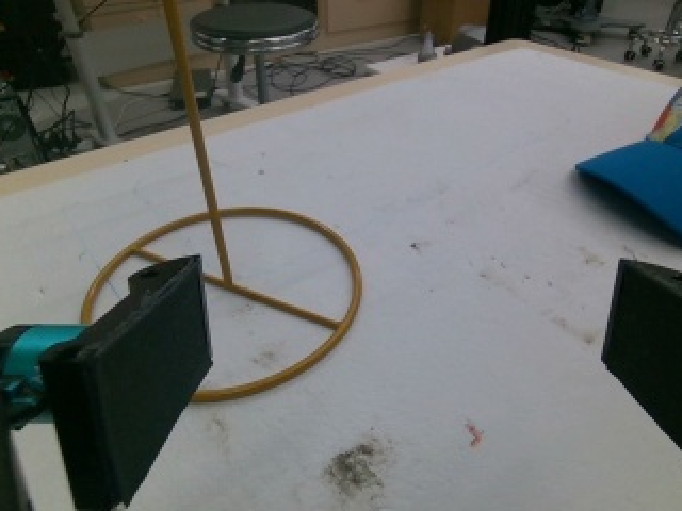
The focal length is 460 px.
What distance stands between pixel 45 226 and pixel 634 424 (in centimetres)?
38.4

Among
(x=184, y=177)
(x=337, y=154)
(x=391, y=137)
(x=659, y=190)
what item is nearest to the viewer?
(x=659, y=190)

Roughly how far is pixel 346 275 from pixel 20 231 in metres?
0.236

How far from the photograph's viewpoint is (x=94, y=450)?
6.2cm

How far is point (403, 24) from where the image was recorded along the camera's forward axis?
3052 millimetres

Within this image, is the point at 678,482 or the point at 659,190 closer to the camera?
the point at 678,482

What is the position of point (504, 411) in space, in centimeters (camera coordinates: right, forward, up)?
(7.7, 21.5, -7.4)

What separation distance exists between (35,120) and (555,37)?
3061 millimetres

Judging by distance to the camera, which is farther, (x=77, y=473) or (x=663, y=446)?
(x=663, y=446)

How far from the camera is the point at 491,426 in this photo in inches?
8.22

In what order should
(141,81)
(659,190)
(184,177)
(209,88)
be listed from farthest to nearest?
(141,81), (209,88), (184,177), (659,190)

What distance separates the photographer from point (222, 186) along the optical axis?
0.379 meters

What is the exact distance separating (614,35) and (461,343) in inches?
148.31

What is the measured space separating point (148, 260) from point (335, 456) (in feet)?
0.600

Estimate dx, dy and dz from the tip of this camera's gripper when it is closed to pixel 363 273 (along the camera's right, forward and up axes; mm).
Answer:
(0, 182, -4)

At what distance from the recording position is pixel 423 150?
0.430m

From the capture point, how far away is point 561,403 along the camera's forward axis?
21.8cm

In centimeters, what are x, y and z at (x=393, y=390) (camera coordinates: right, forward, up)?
(2.6, 22.5, -6.6)

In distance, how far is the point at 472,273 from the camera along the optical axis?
292mm

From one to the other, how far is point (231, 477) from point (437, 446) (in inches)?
3.52

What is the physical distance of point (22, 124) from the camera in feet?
4.777

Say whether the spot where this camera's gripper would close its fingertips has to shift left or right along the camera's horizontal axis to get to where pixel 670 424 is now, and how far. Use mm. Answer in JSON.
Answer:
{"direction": "right", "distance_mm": 43}

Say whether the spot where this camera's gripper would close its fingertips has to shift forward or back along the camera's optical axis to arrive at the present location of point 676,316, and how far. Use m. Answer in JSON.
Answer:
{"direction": "back", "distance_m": 0.037}

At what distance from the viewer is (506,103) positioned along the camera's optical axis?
0.523 meters

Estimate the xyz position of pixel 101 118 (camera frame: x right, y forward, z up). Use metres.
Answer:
(-0.869, 1.710, 0.500)

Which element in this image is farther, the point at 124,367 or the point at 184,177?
the point at 184,177

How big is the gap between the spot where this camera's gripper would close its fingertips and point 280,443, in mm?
126
